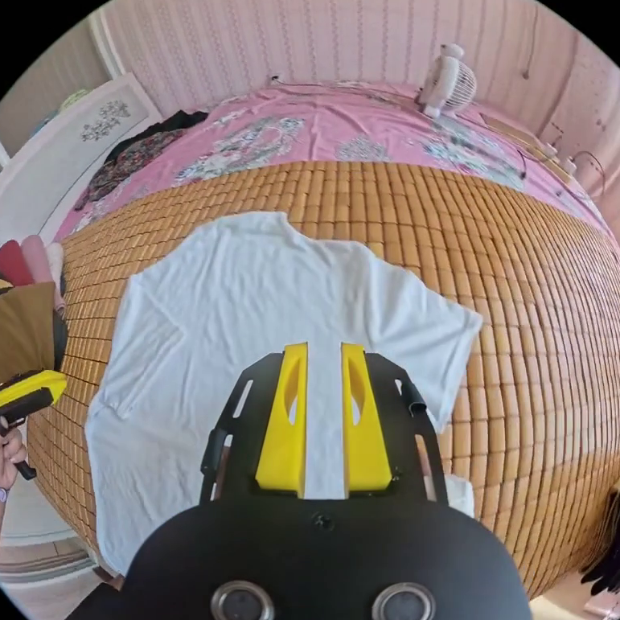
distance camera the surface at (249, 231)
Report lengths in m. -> 0.329 meters.
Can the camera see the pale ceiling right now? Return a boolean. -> False
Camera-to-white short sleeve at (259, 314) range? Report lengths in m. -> 0.273 meters.
